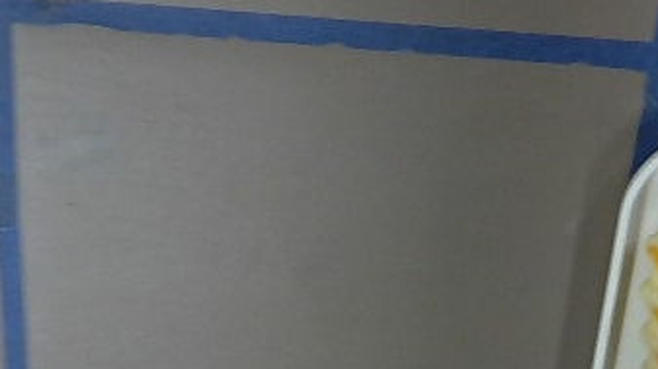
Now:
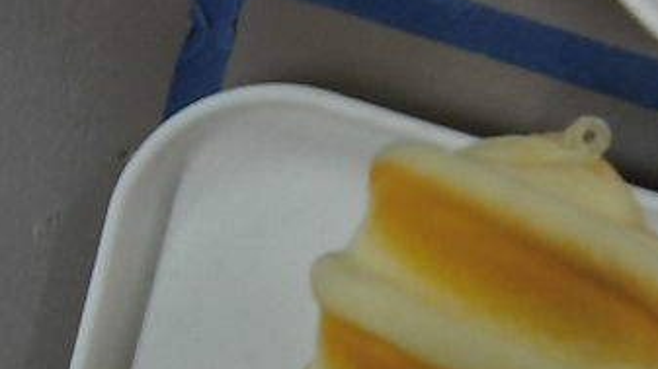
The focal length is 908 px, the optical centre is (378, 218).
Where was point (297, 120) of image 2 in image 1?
out of view
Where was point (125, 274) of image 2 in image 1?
[625, 247]
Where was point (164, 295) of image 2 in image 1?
[645, 255]
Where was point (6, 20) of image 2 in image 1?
[543, 123]
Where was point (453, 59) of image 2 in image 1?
out of view
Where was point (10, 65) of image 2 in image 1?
[547, 146]
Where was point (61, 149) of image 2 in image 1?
[577, 185]
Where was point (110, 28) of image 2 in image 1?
[599, 115]
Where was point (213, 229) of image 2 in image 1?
out of view
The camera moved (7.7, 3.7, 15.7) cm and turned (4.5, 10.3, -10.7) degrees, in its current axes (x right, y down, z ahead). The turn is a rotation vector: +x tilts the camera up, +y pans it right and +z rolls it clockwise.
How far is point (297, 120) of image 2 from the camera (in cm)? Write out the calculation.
Same point in image 1: out of view, so can't triangulate
Depth: about 18.7 cm
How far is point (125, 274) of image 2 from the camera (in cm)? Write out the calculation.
Same point in image 1: (625, 247)
Lens distortion: small
Without the rotation = (625, 247) rotated by (-4.5, -10.3, 10.7) degrees = (442, 346)
Parallax in x = 442 - 125 = 317 px
Pixels from centre = 442 - 378 = 64 px
Depth = (focal length * move right - pixels from centre * move ahead) / parallax = (908 * 7.7 - 64 * 15.7) / 317 = (6991.6 - 1004.8) / 317 = 5986.8 / 317 = 18.9 cm
